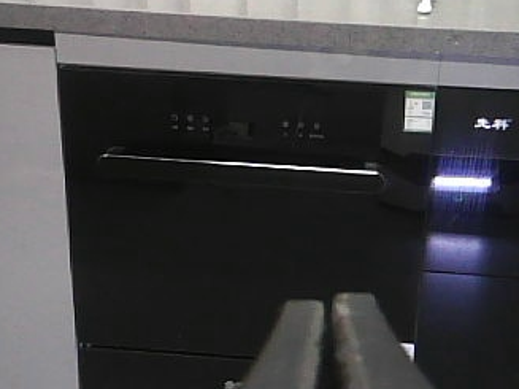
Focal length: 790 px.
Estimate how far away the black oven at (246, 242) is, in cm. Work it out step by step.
Real size ~ 57.0 cm
Edge pixels: (71, 232), (421, 252)
Size in pixels = sqrt((421 - 71)**2 + (252 - 232)**2) = 351 px
Distance from the camera = focal length * real size / size in pixels = 790 * 57.0 / 351 = 128.3 cm
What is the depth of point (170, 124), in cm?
122.9
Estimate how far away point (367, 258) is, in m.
1.281
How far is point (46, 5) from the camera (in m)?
1.194
